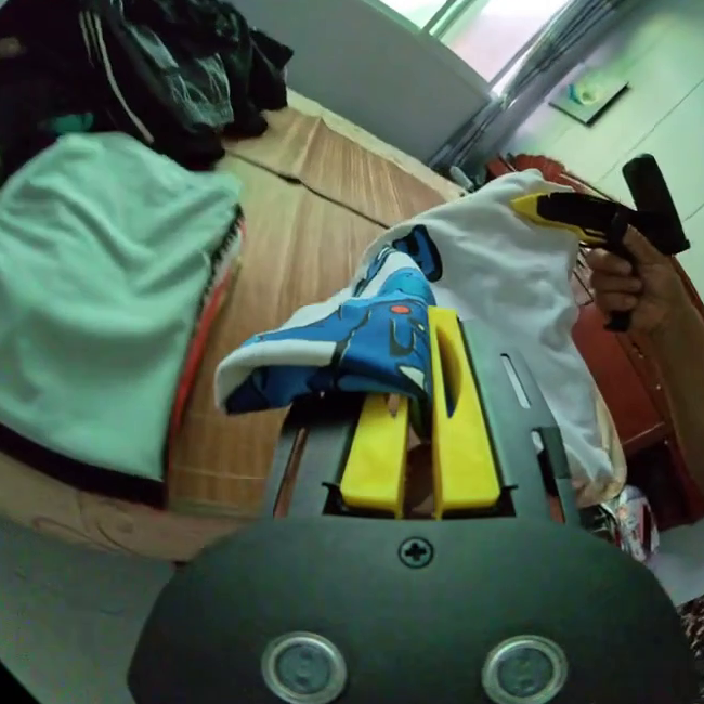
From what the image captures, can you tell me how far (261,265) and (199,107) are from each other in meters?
0.431

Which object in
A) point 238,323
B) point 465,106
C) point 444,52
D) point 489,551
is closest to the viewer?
point 489,551

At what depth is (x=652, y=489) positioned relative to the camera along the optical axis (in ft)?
2.434

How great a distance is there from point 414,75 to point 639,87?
1.742 metres

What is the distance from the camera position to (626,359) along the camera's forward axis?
941 mm

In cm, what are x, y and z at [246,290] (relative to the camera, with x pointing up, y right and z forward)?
(10.8, -19.8, 55.0)

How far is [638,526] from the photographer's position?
25.88 inches

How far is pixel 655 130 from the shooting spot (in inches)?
35.04

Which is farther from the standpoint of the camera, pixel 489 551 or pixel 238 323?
pixel 238 323

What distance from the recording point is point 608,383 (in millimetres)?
970

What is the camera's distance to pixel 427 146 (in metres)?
2.236

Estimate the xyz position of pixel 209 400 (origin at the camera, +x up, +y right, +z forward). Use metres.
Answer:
(-0.071, -0.204, 0.419)

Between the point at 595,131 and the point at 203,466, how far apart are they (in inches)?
104.51

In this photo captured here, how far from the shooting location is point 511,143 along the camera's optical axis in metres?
2.017

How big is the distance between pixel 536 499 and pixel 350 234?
0.860 metres

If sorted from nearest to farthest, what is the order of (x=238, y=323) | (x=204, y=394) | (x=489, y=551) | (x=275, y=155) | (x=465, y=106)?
(x=489, y=551), (x=204, y=394), (x=238, y=323), (x=275, y=155), (x=465, y=106)

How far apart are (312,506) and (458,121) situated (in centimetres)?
294.1

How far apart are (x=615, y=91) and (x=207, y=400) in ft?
9.373

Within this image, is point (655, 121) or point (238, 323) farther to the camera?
point (655, 121)

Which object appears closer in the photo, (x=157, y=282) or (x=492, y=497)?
(x=492, y=497)

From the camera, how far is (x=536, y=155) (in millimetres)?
1722

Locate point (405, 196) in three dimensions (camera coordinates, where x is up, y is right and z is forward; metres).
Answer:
(0.693, 0.222, 1.240)

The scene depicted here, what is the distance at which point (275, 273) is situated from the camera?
0.611 metres
